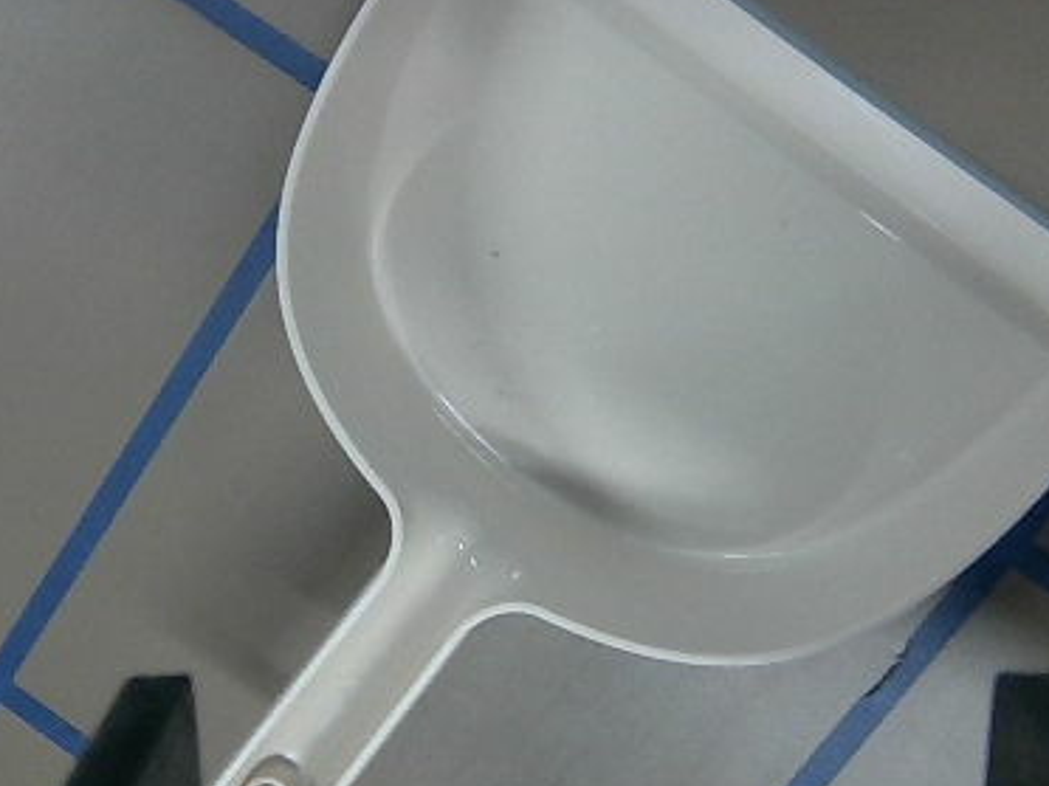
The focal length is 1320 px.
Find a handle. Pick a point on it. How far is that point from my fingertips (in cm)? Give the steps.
Where the fingertips would meet: pixel (595, 689), depth ≈ 15.9 cm
Handle: pixel (435, 584), depth ≈ 35.5 cm
Ahead = object depth - fingertip depth = 35.5 - 15.9 = 19.6 cm
Right of the fingertips ≈ -2.9 cm
Down from the fingertips ≈ 1.9 cm
Straight-line distance = sqrt(ahead^2 + right^2 + down^2) = sqrt(19.6^2 + (-2.9)^2 + 1.9^2) = 19.9 cm
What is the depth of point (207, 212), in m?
0.413
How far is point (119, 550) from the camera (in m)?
0.435
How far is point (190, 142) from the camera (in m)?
0.411
